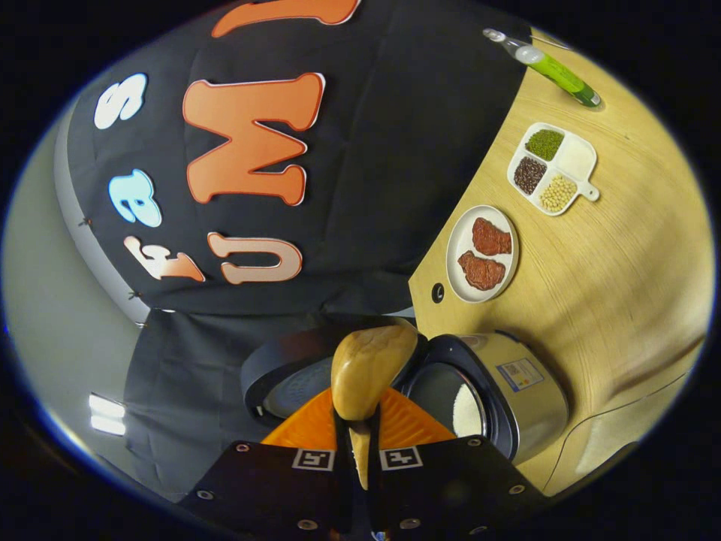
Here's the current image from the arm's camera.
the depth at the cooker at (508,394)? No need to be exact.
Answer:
Roughly 17 centimetres from the viewpoint.
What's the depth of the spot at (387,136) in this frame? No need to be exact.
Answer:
It's 44 centimetres away.
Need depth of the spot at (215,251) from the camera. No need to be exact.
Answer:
I'd estimate 69 centimetres.
